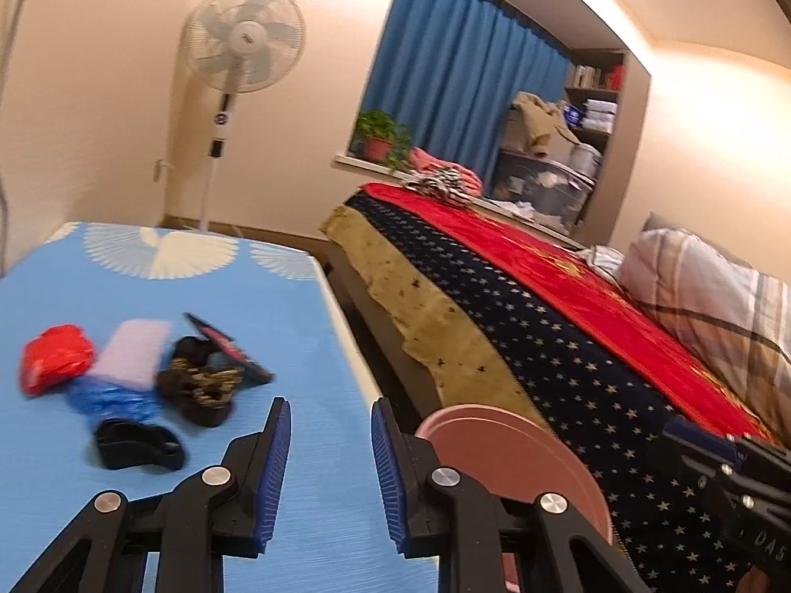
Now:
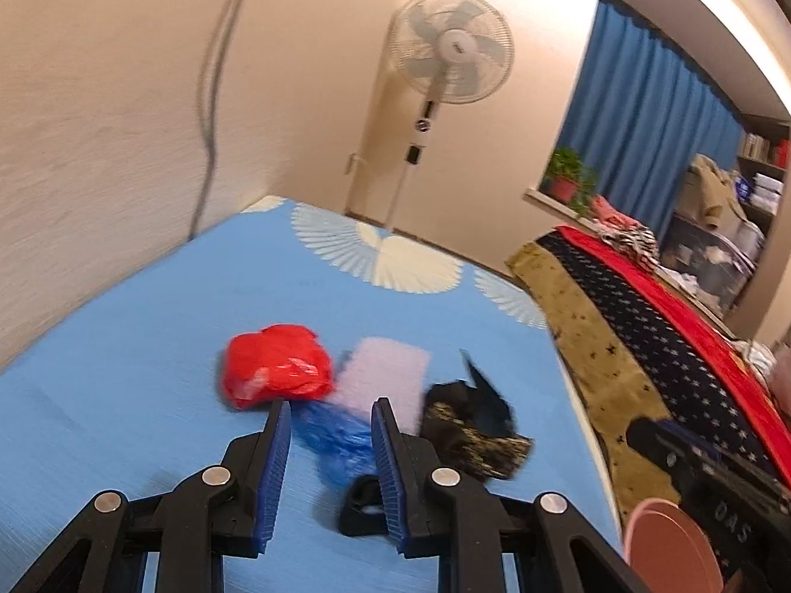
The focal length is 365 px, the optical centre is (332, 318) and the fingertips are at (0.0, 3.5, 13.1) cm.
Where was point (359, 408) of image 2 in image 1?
[110, 374]
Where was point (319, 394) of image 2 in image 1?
[79, 370]
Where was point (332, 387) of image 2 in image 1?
[92, 363]
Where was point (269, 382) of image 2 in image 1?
[43, 368]
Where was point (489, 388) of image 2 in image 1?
[223, 337]
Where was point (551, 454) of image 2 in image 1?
[306, 383]
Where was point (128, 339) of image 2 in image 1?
out of view
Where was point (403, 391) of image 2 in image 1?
[144, 356]
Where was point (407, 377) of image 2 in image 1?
[150, 345]
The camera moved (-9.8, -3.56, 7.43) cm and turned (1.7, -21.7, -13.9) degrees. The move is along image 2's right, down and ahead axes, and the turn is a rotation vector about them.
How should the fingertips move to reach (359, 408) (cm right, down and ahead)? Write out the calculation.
In image 1: (110, 374)
Lens distortion: too large to triangulate
Depth ≈ 22.0 cm
Right of the camera ≈ 1.7 cm
Down from the camera ≈ 5.6 cm
Offset = (right, down, depth) − fingertips = (1.7, 5.6, 22.0) − (0.0, 3.5, 13.1) = (1.7, 2.1, 8.9) cm
If I closed now, would that point be between the fingertips? no
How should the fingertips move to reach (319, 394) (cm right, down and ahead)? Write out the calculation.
In image 1: (79, 370)
Lens distortion: too large to triangulate
Depth ≈ 22.6 cm
Right of the camera = (x − centre x) × depth ÷ focal length = (319 − 332) × 22.6 ÷ 365 = -0.8 cm
Down from the camera = (y − centre y) × depth ÷ focal length = (394 − 318) × 22.6 ÷ 365 = 4.7 cm
Offset = (right, down, depth) − fingertips = (-0.8, 4.7, 22.6) − (0.0, 3.5, 13.1) = (-0.8, 1.2, 9.5) cm
If I closed now, would that point be between the fingertips? no
